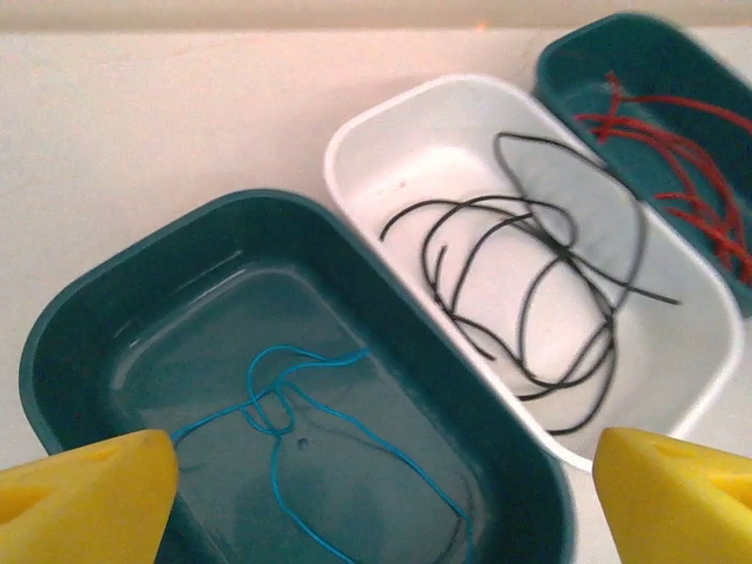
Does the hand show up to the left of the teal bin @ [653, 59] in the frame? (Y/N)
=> Y
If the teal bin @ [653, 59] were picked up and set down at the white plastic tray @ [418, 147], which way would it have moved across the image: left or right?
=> Left
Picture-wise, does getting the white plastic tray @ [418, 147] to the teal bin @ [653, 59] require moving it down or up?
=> Up
